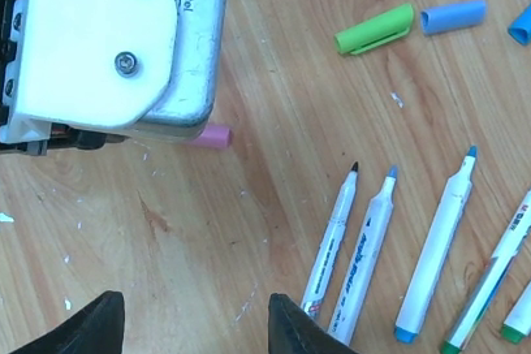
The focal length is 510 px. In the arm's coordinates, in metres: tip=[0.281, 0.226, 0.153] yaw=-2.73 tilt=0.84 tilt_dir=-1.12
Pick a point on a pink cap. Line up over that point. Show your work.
Pink cap: pixel (215, 136)
Going straight down, the gripper lands at: (215, 268)
Error right in the image ≈ 0.000 m
Error up in the image ≈ 0.073 m
Image right, in the arm's axes = (cos(yaw), sin(yaw)) = (cos(-2.73), sin(-2.73)) = (-0.916, -0.400)
Image up, in the arm's axes = (-sin(yaw), cos(yaw)) = (0.400, -0.916)
Move = error right × image right + error up × image up = 0.000 × (-0.916, -0.400) + 0.073 × (0.400, -0.916) = (0.029, -0.067) m
New position = tip + move = (0.281, 0.226) + (0.029, -0.067) = (0.310, 0.159) m
Length of the move = √(0.029² + (-0.067)²) = 0.073 m
Lined up before the move (within 0.02 m)? 0.073 ≥ 0.02, so no
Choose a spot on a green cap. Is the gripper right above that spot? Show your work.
Green cap: pixel (392, 25)
Going straight down, the gripper lands at: (215, 268)
Error right in the image ≈ 0.094 m
Error up in the image ≈ 0.129 m
Image right, in the arm's axes = (cos(yaw), sin(yaw)) = (cos(-2.73), sin(-2.73)) = (-0.916, -0.400)
Image up, in the arm's axes = (-sin(yaw), cos(yaw)) = (0.400, -0.916)
Move = error right × image right + error up × image up = 0.094 × (-0.916, -0.400) + 0.129 × (0.400, -0.916) = (-0.035, -0.156) m
New position = tip + move = (0.281, 0.226) + (-0.035, -0.156) = (0.246, 0.070) m
Length of the move = √((-0.035)² + (-0.156)²) = 0.160 m
Lined up (within 0.02 m)? 0.160 ≥ 0.02, so no
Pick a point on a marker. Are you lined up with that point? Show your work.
Marker: pixel (510, 244)
Going straight down, the gripper lands at: (215, 268)
Error right in the image ≈ 0.158 m
Error up in the image ≈ 0.014 m
Image right, in the arm's axes = (cos(yaw), sin(yaw)) = (cos(-2.73), sin(-2.73)) = (-0.916, -0.400)
Image up, in the arm's axes = (-sin(yaw), cos(yaw)) = (0.400, -0.916)
Move = error right × image right + error up × image up = 0.158 × (-0.916, -0.400) + 0.014 × (0.400, -0.916) = (-0.139, -0.076) m
New position = tip + move = (0.281, 0.226) + (-0.139, -0.076) = (0.142, 0.150) m
Length of the move = √((-0.139)² + (-0.076)²) = 0.158 m
Lined up (within 0.02 m)? 0.158 ≥ 0.02, so no
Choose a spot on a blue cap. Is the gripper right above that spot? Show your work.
Blue cap: pixel (467, 14)
Going straight down, the gripper lands at: (215, 268)
Error right in the image ≈ 0.133 m
Error up in the image ≈ 0.134 m
Image right, in the arm's axes = (cos(yaw), sin(yaw)) = (cos(-2.73), sin(-2.73)) = (-0.916, -0.400)
Image up, in the arm's axes = (-sin(yaw), cos(yaw)) = (0.400, -0.916)
Move = error right × image right + error up × image up = 0.133 × (-0.916, -0.400) + 0.134 × (0.400, -0.916) = (-0.068, -0.176) m
New position = tip + move = (0.281, 0.226) + (-0.068, -0.176) = (0.213, 0.050) m
Length of the move = √((-0.068)² + (-0.176)²) = 0.189 m
Lined up (within 0.02 m)? 0.189 ≥ 0.02, so no
